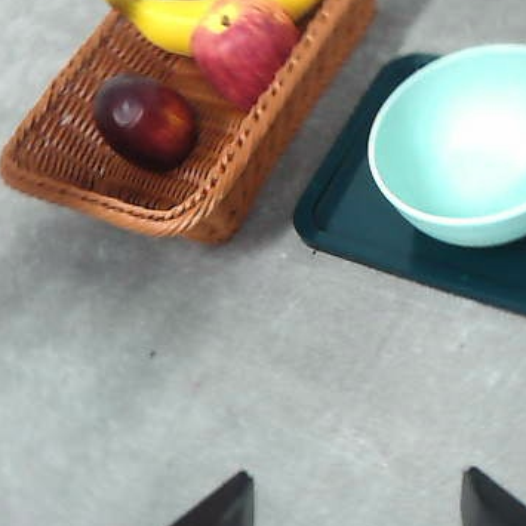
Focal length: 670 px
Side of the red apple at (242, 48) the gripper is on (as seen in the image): right
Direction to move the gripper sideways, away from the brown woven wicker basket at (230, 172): right.
